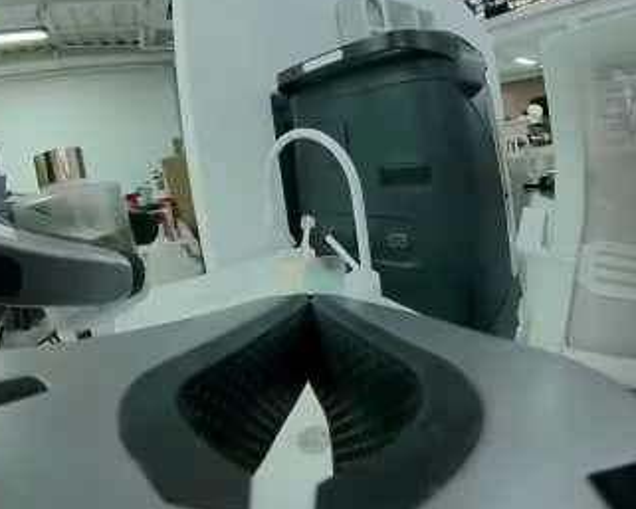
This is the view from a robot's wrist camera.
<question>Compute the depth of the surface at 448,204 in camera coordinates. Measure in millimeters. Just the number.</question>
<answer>640</answer>
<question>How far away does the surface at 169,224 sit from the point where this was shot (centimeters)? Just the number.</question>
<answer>123.2</answer>
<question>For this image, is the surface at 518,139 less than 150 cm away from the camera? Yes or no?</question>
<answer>No.</answer>
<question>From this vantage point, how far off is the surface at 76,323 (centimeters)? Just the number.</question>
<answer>13.6</answer>
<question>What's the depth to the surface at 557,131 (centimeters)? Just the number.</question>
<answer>29.9</answer>
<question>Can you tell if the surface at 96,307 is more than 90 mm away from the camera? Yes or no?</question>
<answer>Yes.</answer>
